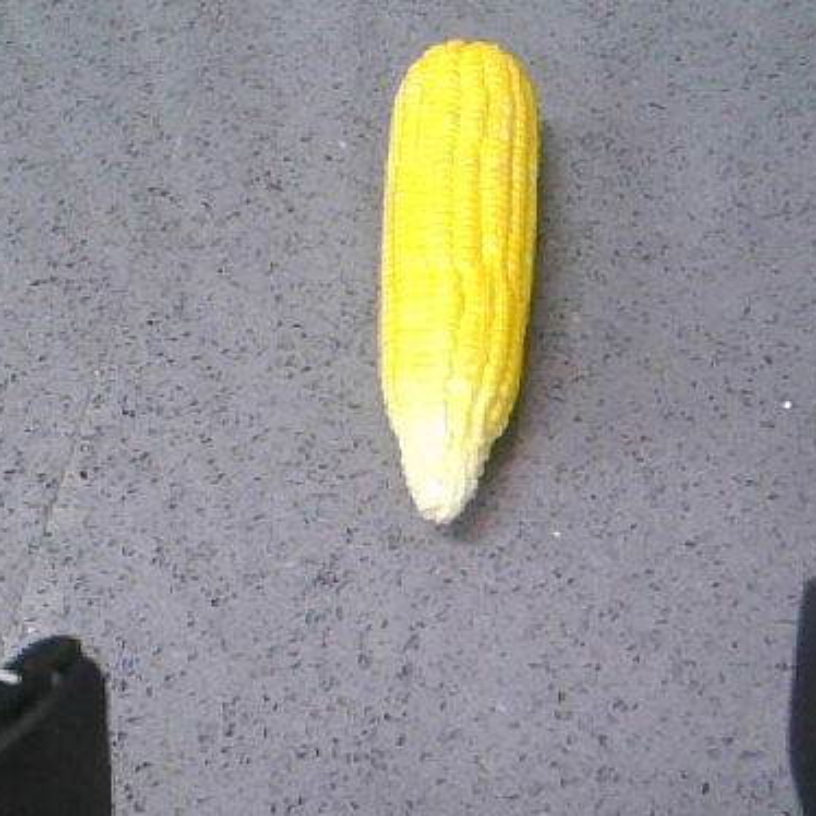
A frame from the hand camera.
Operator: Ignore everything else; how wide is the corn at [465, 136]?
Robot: Somewhere near 0.045 m.
